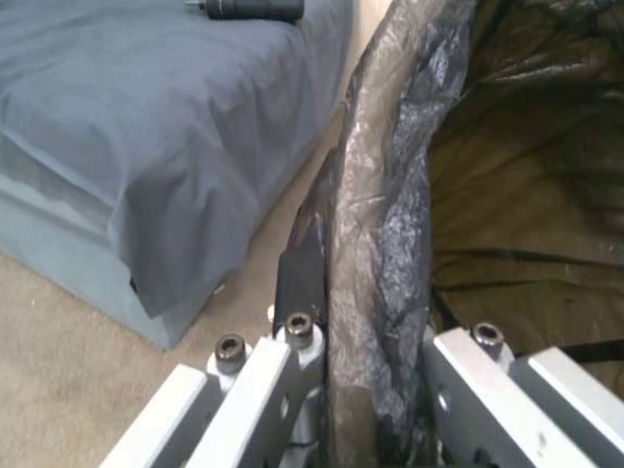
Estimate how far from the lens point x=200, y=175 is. roughly 41 centimeters
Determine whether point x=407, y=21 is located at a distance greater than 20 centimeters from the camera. no
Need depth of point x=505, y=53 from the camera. roughly 17 centimeters
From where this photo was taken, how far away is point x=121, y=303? roughly 50 centimeters
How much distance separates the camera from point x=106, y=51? roughly 48 centimeters
